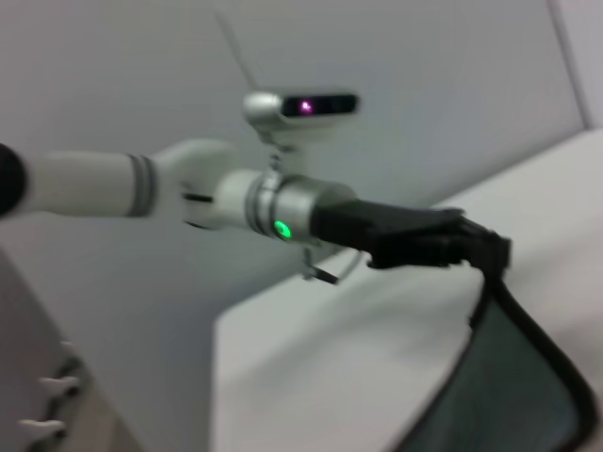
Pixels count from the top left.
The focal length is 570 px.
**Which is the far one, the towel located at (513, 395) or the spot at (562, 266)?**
The spot at (562, 266).

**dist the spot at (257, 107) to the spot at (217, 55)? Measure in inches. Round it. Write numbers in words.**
Ten inches.

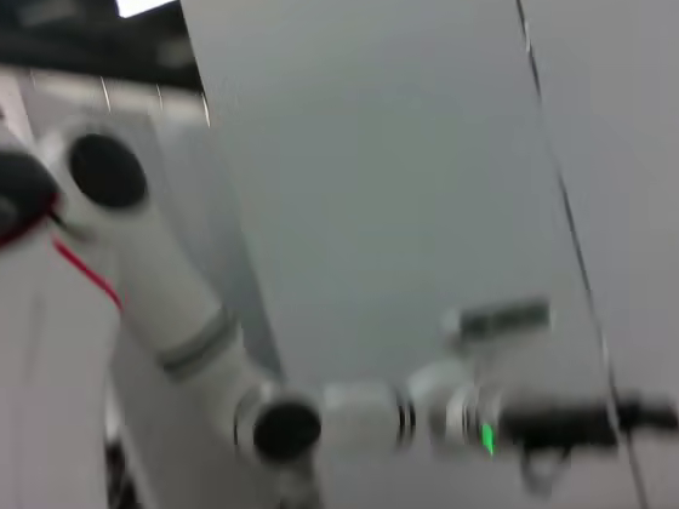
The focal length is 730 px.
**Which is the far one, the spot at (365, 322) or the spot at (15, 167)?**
The spot at (365, 322).

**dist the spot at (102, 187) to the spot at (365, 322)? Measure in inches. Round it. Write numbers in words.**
Eighteen inches.

